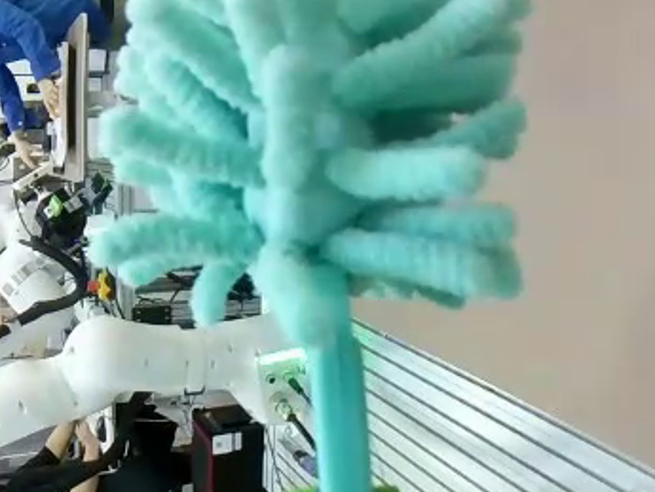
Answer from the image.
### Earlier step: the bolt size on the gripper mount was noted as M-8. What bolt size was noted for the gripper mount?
M-8

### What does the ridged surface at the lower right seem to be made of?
Metal, probably aluminium

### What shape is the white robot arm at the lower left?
It is made of smooth, rounded, tube-like segments.

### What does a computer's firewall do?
Filters network traffic

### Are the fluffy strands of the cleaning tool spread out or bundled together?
Spread out

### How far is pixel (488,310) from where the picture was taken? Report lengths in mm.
528 millimeters

